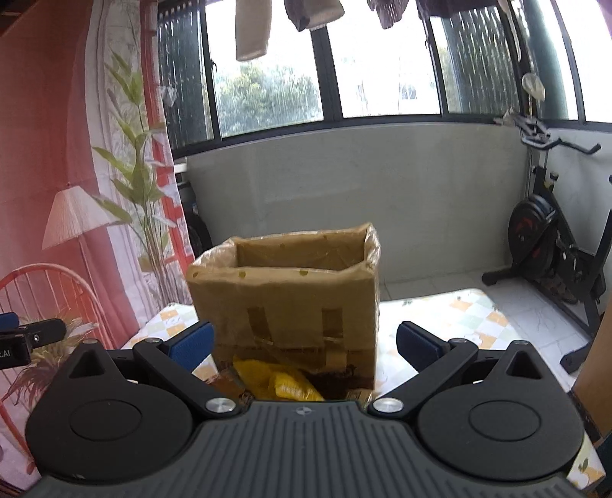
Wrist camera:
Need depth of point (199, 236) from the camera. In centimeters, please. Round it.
155 centimeters from the camera.
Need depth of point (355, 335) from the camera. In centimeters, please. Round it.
39 centimeters from the camera.
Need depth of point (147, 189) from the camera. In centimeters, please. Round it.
81 centimeters from the camera.
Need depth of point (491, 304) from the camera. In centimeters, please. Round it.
59 centimeters from the camera.
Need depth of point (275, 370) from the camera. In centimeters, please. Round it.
37 centimeters from the camera.
